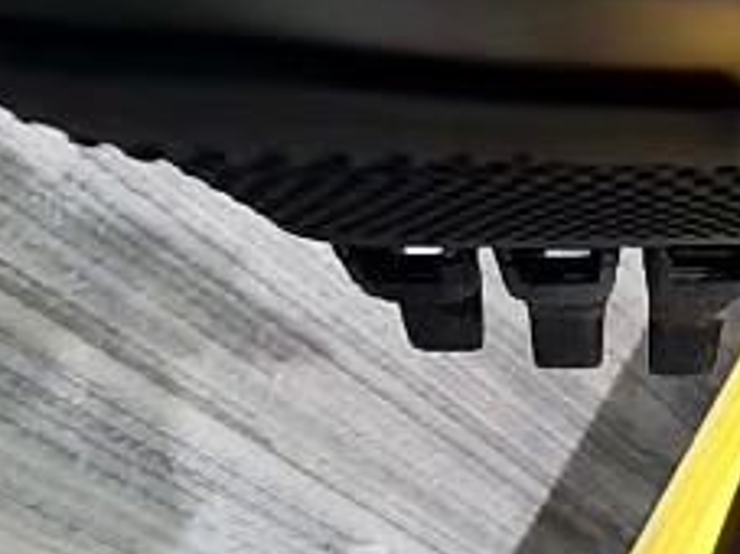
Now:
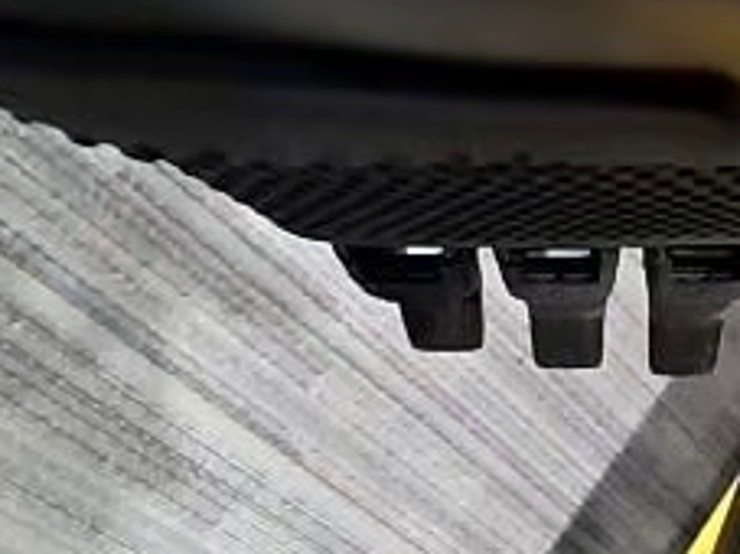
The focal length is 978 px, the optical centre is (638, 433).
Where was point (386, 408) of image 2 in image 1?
[352, 391]
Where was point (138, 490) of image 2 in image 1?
[112, 486]
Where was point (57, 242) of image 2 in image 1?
[8, 246]
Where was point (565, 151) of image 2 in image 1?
on the gripper
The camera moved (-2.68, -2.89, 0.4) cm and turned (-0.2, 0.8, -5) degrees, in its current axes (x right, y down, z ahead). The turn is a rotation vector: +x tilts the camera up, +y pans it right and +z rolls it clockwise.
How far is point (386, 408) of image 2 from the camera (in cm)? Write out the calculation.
In image 1: (352, 391)
Lens distortion: small
Without the rotation = (352, 391) rotated by (0.2, -0.8, 5) degrees = (342, 362)
Shift in y = 362 − 408 = -46 px
Pixels from centre = 362 − 433 = -71 px
Depth = (focal length × move down − pixels from centre × move ahead) / shift = (978 × (-2.89) − (-71) × 0.4) / (-46) = (-2826.42 − (-28.4)) / (-46) = -2798.02 / (-46) = 60.8 cm
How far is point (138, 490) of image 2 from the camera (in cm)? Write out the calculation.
In image 1: (112, 486)
Lens distortion: small
Without the rotation = (112, 486) rotated by (0.2, -0.8, 5) degrees = (92, 436)
Shift in y = 436 − 490 = -54 px
Pixels from centre = 436 − 433 = 3 px
Depth = (focal length × move down − pixels from centre × move ahead) / shift = (978 × (-2.89) − 3 × 0.4) / (-54) = (-2826.42 − 1.2) / (-54) = -2827.62 / (-54) = 52.4 cm
